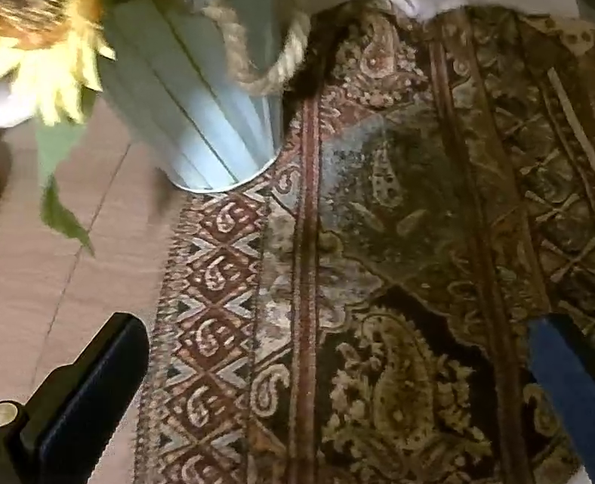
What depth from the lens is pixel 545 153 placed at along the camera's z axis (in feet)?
0.925

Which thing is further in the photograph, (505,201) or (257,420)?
(505,201)

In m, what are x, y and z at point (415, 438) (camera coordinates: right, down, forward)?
(0.054, 0.096, 0.205)

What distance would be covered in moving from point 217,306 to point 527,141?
235 mm

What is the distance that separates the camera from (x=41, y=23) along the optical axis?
5.14 inches

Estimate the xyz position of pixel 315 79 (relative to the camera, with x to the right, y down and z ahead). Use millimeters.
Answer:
(14, -134, 368)

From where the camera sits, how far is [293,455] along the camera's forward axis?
0.211 m

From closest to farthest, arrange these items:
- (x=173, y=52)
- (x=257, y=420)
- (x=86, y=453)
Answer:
1. (x=86, y=453)
2. (x=173, y=52)
3. (x=257, y=420)

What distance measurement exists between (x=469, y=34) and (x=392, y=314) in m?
0.274

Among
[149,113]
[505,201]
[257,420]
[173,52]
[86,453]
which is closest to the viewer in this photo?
[86,453]

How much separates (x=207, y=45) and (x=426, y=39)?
0.242 m

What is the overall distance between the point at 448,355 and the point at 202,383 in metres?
0.131

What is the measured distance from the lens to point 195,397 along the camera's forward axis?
23.8cm

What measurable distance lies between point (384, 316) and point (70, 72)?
191 mm

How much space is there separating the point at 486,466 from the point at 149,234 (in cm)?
25.0

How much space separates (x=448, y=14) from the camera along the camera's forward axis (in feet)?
1.192

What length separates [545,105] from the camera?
12.07 inches

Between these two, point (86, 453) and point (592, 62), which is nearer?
point (86, 453)

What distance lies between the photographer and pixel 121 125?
0.387 m

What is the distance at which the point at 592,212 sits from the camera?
25.0cm

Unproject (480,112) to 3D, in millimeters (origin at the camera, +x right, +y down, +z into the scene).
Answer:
(136, -94, 315)

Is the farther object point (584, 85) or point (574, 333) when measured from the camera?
point (584, 85)

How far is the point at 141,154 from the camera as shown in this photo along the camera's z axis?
14.10 inches
